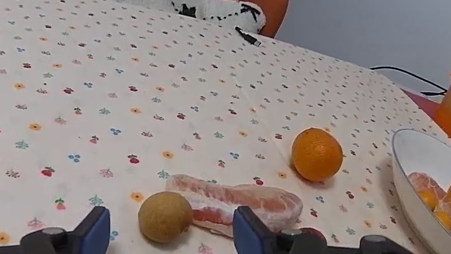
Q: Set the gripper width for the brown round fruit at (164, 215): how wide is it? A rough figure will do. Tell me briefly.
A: In reality, the brown round fruit at (164, 215) is 27mm wide.
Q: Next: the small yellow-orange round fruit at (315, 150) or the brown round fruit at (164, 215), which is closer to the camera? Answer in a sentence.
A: Between the brown round fruit at (164, 215) and the small yellow-orange round fruit at (315, 150), the nearer to the camera turns out to be the brown round fruit.
